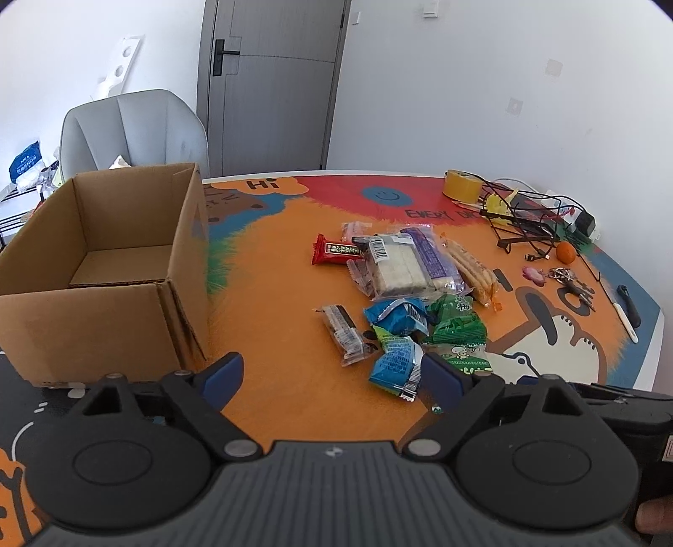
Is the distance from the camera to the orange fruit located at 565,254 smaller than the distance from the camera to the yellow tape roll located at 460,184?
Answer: Yes.
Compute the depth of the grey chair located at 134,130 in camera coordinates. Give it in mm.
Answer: 703 millimetres, roughly.
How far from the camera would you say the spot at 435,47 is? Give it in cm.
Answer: It's about 96.9 centimetres away.
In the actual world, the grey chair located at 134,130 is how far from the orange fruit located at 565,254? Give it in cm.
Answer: My estimate is 110.5 centimetres.
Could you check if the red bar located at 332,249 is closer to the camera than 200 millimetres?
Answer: No.
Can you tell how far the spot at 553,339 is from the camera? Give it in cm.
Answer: 29.5 centimetres, roughly.
